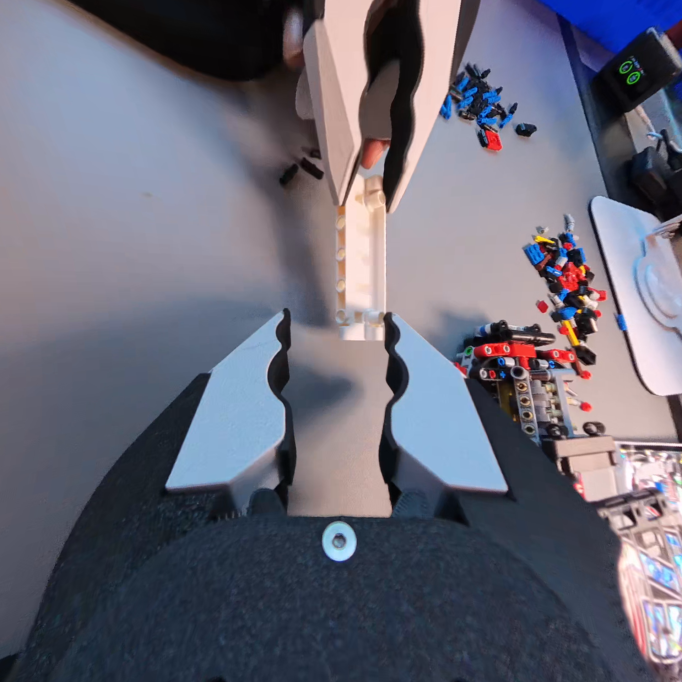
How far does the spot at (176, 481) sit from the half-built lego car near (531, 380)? The actual distance between the half-built lego car near (531, 380) and the spot at (176, 481) is close to 19.6 centimeters.
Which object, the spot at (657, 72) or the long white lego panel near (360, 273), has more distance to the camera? Of the spot at (657, 72) and the long white lego panel near (360, 273), the one sitting further away is the spot at (657, 72).
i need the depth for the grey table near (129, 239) The grey table near (129, 239) lies at roughly 13.8 centimeters from the camera.
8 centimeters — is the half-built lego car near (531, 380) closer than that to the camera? no
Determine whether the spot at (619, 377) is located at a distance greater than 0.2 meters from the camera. yes
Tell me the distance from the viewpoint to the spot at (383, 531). In camera coordinates, the spot at (383, 531) has a depth of 5.1 centimeters.
